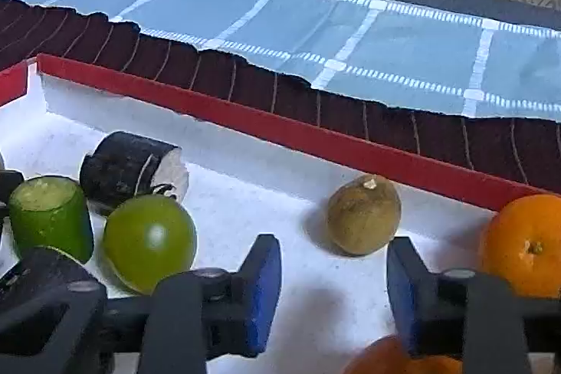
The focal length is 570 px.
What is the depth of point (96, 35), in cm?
37.9
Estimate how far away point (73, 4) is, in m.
0.444
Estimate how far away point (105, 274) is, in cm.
19.5
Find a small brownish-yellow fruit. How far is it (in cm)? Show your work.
Location: (362, 211)
Edges: (330, 235), (398, 196)
Size in pixels = sqrt((398 - 330)^2 + (235 - 196)^2) = 78 px
True size ≈ 2.9 cm
Distance = focal length * true size / size in pixels = 570 * 2.9 / 78 = 21.2 cm
